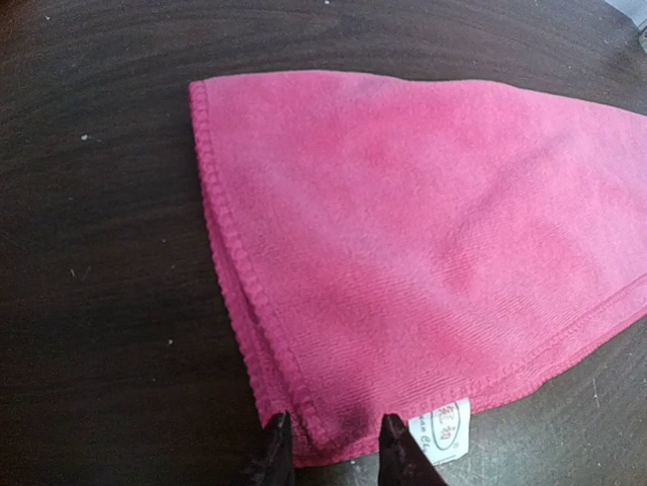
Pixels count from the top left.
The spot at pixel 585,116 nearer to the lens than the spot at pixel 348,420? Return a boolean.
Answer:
False
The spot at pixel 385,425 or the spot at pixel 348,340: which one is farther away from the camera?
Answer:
The spot at pixel 348,340 is deeper.
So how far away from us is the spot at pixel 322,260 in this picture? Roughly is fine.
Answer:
The camera is 110 millimeters from the spot at pixel 322,260.
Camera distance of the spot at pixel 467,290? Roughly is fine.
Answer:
About 122 millimeters.
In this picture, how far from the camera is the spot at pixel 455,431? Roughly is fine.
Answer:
It's about 110 millimeters away.
